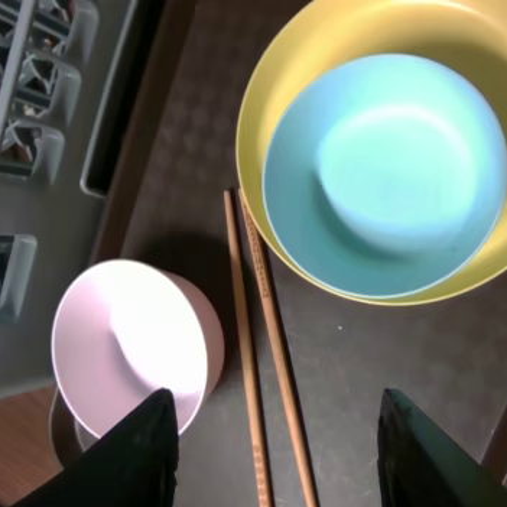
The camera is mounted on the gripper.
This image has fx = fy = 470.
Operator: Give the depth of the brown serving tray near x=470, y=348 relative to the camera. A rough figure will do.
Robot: 0.26m
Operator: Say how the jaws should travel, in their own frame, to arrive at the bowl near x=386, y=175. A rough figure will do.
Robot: right 0.07m, then up 0.00m, then forward 0.20m
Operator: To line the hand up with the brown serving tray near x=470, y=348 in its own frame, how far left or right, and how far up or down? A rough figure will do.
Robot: right 0.11m, then down 0.08m
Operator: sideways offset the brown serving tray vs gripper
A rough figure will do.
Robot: right 0.11m
